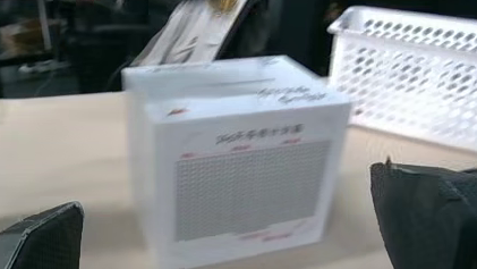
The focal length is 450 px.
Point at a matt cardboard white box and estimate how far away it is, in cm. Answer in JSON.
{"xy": [236, 141], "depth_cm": 34.0}
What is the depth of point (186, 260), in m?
0.381
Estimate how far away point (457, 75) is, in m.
0.541
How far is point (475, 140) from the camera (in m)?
0.552
